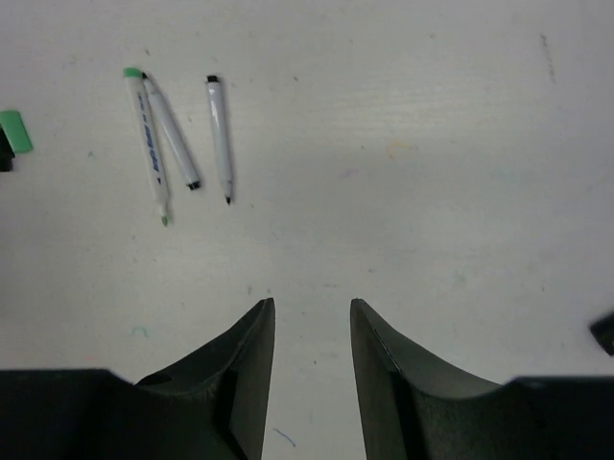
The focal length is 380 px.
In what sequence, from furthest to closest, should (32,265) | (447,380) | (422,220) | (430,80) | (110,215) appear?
1. (32,265)
2. (110,215)
3. (422,220)
4. (430,80)
5. (447,380)

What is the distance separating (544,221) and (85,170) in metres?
0.334

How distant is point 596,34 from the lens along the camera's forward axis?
22.0 centimetres

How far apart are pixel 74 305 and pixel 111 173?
122mm

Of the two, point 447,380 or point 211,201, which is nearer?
point 447,380

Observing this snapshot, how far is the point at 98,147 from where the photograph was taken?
0.283m

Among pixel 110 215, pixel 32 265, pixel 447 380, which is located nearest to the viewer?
pixel 447 380

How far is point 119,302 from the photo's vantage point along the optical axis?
31.1 centimetres

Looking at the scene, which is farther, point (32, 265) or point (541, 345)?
point (32, 265)

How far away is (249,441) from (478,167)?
0.719 ft

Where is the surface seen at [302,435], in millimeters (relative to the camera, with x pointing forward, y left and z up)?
(314, 10, -167)

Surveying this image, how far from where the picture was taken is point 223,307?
11.72 inches

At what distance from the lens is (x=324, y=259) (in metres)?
0.276

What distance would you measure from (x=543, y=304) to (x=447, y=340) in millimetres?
70

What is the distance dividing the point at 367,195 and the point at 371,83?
7.3 cm

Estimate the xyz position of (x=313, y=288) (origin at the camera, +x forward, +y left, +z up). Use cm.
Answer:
(28.3, 0.1, -4.0)

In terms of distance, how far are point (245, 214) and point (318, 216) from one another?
0.177 ft

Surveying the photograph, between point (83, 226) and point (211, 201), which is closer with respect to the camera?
point (211, 201)

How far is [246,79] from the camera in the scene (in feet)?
0.838

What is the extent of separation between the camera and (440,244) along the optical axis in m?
0.261

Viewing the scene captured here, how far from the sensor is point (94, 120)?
0.278 meters

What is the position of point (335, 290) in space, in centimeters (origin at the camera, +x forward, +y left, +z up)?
(28.1, -1.5, -4.1)

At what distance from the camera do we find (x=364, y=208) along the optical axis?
26.4 cm
